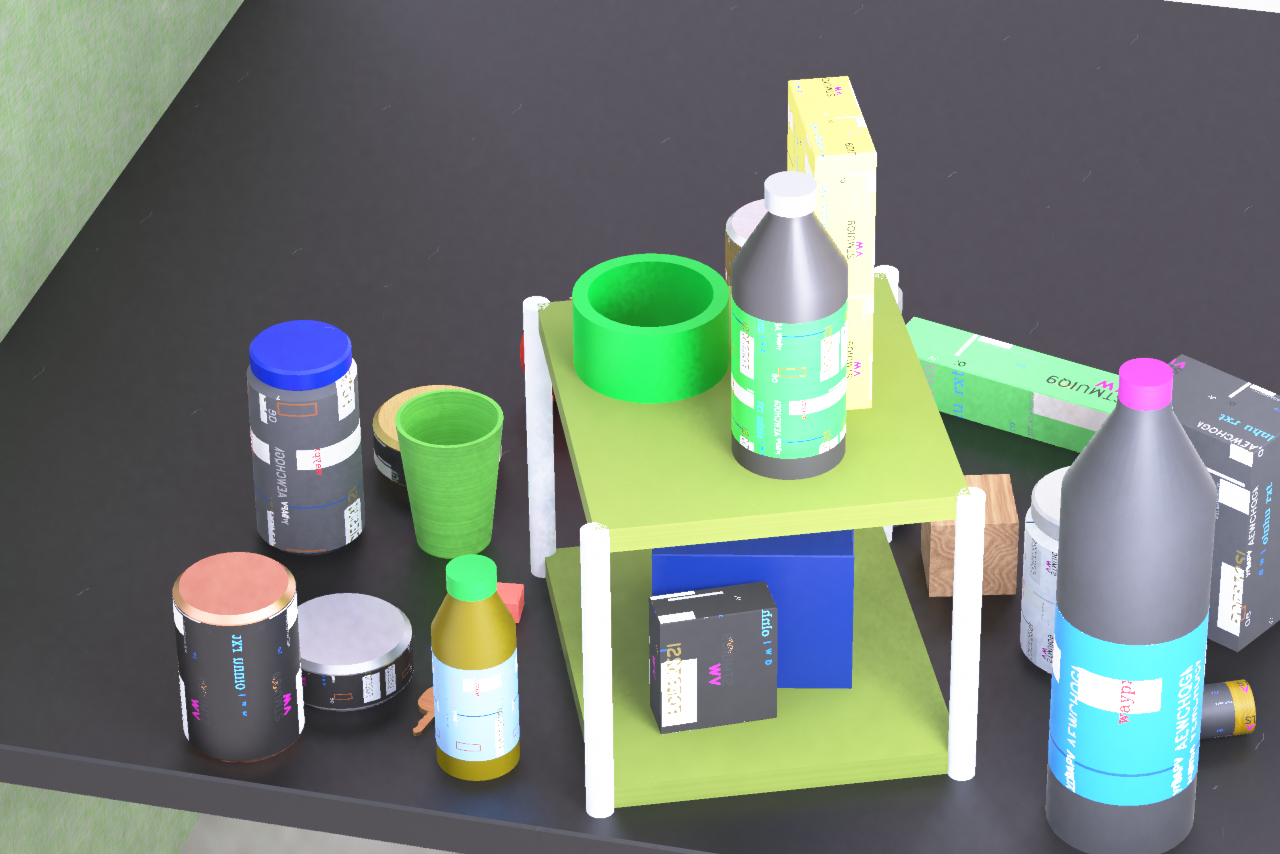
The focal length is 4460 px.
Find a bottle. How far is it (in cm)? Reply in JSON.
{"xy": [475, 674], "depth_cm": 264.4}
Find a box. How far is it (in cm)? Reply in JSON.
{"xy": [713, 657], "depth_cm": 267.4}
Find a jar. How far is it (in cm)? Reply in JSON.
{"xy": [305, 437], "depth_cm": 283.2}
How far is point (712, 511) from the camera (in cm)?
256.8
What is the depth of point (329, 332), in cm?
284.8
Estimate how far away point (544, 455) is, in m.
2.814
